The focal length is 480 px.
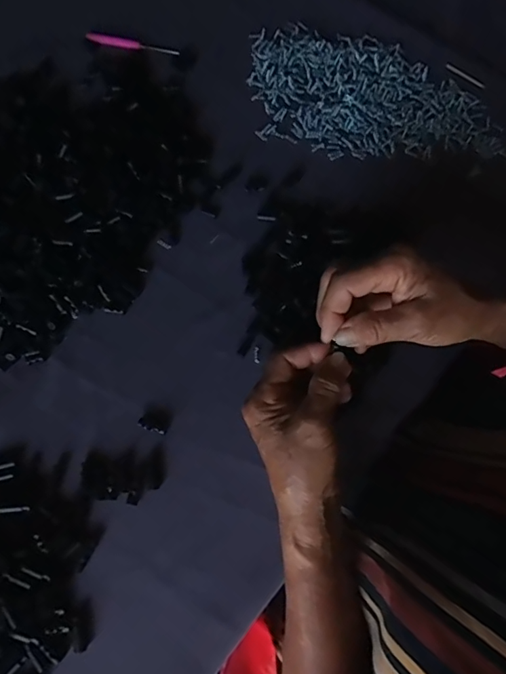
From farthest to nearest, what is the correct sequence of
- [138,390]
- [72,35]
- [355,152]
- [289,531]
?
[72,35] → [355,152] → [138,390] → [289,531]

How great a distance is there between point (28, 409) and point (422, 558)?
1.057ft

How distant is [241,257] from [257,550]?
9.83 inches

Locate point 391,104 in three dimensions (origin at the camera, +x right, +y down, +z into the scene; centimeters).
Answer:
(14.1, -23.6, 48.7)

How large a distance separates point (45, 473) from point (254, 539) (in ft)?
0.577

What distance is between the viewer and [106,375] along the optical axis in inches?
16.26

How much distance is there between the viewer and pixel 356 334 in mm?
321

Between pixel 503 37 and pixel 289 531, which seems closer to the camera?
pixel 289 531

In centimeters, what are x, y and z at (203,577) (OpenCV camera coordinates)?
(-3.8, 18.4, 36.7)

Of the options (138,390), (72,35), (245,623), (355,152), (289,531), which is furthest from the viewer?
(72,35)

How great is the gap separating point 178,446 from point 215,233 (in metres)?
0.197

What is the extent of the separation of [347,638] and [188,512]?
144 millimetres

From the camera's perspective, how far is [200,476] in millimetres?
390

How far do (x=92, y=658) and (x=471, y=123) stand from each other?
22.64 inches

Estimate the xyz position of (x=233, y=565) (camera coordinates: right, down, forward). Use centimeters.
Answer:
(-1.5, 17.7, 37.2)

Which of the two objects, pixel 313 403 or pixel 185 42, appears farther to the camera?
pixel 185 42

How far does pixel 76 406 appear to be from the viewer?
1.329ft

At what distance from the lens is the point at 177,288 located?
43.8cm

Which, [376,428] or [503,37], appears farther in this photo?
[503,37]

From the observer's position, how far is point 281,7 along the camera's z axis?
52.4 centimetres

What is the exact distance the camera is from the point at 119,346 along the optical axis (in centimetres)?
42.2

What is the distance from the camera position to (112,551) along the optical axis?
14.55 inches

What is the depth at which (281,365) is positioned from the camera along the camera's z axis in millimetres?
334
